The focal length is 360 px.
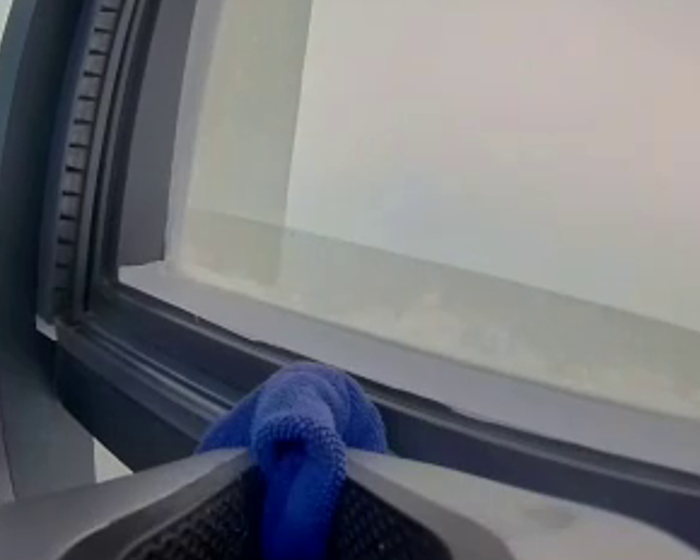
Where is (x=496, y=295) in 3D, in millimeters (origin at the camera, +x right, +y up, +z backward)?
(68, -7, -166)

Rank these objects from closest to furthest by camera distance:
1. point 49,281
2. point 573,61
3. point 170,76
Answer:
point 573,61 < point 49,281 < point 170,76

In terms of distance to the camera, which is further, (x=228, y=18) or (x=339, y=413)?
(x=228, y=18)

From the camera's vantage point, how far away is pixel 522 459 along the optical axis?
0.348ft

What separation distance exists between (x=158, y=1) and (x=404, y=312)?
244mm

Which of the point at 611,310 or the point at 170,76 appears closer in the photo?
the point at 611,310

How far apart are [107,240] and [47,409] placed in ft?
0.464

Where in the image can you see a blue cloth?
(290, 537)

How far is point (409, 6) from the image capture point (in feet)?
0.563

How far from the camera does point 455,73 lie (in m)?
0.167

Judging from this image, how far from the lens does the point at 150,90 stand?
0.624 ft

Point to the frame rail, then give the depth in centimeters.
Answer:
[532, 455], 10.6 centimeters

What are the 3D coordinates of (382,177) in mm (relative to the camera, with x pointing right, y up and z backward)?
(17, 52, -184)

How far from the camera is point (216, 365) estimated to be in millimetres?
151

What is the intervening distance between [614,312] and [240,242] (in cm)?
20.3

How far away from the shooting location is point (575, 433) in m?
0.117

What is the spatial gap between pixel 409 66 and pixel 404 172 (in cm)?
5.7

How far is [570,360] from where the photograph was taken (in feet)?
0.506

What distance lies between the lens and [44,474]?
0.210m
